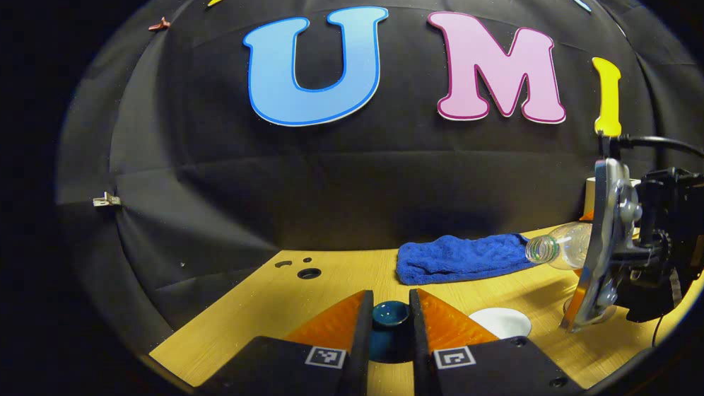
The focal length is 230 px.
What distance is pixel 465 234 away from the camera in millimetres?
494

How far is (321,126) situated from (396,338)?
0.414 meters

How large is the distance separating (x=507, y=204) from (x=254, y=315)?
1.951 feet

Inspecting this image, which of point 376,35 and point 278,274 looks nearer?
point 376,35

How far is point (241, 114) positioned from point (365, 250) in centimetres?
48.5

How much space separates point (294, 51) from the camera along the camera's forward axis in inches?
13.99

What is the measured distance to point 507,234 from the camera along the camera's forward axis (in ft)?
1.485

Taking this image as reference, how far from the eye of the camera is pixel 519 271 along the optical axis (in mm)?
328

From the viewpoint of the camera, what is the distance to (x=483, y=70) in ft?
1.087

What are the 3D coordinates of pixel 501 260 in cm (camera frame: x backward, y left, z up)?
(-36.9, -30.0, -15.3)

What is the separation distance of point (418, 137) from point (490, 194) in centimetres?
22.6

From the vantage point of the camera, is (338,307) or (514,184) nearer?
(338,307)

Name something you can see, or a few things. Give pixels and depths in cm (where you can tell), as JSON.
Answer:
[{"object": "wooden table", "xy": [273, 304], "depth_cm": 35.1}, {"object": "open white teacup", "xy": [500, 322]}, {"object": "dark blue teacup lid", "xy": [390, 315], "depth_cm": 11.4}, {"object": "blue towel", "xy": [459, 258], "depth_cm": 41.9}]

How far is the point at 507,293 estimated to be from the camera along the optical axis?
276 millimetres

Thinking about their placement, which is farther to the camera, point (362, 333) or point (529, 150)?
point (529, 150)

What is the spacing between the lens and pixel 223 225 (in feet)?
1.821

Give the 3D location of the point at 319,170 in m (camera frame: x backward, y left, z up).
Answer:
(-0.467, 0.070, 0.066)

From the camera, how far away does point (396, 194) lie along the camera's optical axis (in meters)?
0.475
